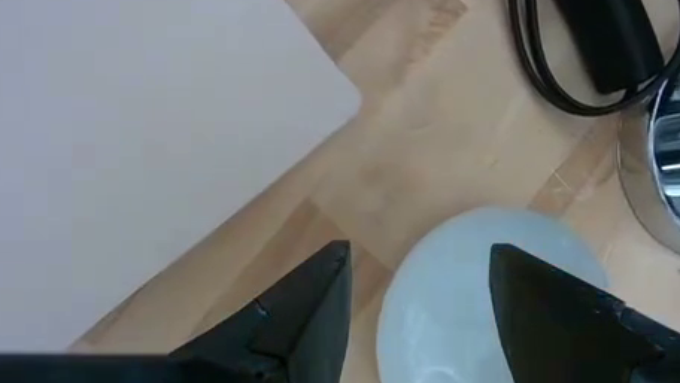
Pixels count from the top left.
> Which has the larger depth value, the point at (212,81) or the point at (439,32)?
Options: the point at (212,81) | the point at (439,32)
the point at (439,32)
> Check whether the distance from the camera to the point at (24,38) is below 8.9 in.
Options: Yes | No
Yes
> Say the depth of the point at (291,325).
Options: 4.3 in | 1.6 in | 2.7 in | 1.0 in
2.7 in
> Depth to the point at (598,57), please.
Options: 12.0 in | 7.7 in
7.7 in
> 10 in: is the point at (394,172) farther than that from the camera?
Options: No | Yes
No
